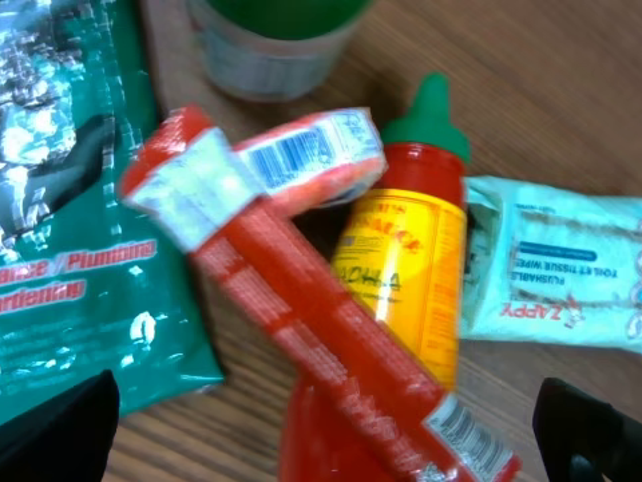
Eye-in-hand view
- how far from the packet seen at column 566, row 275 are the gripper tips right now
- 15.5 cm away.
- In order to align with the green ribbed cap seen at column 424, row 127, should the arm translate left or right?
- Right.
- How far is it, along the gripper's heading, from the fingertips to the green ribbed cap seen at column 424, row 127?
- 10.3 cm or so.
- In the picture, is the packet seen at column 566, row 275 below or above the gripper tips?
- The packet seen at column 566, row 275 appears above the gripper tips in the picture.
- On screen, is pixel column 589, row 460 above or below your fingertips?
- In the picture, pixel column 589, row 460 is below the fingertips.
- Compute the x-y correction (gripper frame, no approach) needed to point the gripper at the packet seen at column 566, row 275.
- The gripper should go 11.1 cm right and 2.7 cm down.
